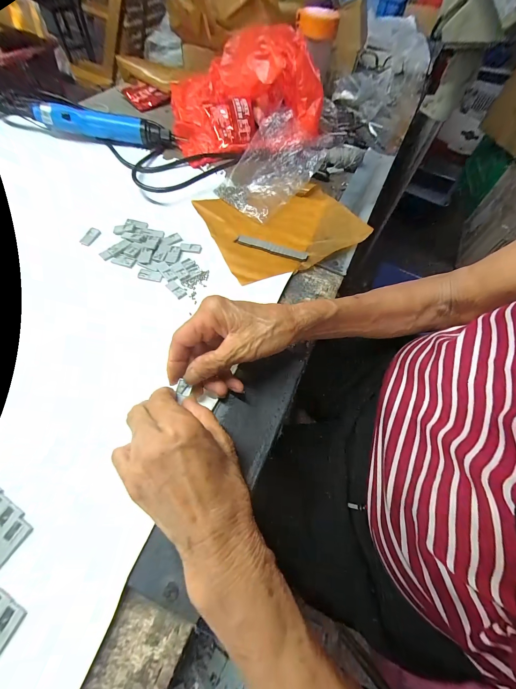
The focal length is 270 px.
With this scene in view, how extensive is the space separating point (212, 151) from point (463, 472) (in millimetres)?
570

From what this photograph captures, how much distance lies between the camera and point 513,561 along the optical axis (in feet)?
0.51

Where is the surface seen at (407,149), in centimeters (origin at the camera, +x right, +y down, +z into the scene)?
(33.8, -44.1, 60.7)

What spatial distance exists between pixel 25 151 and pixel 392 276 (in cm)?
183.1

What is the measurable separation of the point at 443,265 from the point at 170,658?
217.4 centimetres

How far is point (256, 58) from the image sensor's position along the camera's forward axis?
0.43 meters

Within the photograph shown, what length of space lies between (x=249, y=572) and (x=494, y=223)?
156.8 centimetres

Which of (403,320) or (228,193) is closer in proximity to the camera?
(403,320)

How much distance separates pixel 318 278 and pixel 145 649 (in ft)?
1.19

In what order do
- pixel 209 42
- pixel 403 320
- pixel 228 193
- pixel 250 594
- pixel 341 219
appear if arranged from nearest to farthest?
pixel 250 594 → pixel 403 320 → pixel 341 219 → pixel 228 193 → pixel 209 42

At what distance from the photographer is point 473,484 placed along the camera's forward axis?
18.4cm

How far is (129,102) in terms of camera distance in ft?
1.90

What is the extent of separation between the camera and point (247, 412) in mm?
241

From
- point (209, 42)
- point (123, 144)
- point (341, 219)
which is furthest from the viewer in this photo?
point (209, 42)

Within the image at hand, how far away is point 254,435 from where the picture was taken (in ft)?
0.76

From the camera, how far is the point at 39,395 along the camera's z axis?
34.9cm

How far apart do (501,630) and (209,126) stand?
69.0 cm

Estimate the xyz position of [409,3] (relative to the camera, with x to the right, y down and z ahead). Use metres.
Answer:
(0.554, -1.244, 0.978)

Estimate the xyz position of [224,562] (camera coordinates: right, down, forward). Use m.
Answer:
(-0.018, 0.120, 0.148)

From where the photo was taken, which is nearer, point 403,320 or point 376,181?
point 403,320

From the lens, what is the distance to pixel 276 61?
41.7cm

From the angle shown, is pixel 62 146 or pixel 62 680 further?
pixel 62 146

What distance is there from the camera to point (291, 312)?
0.23 m
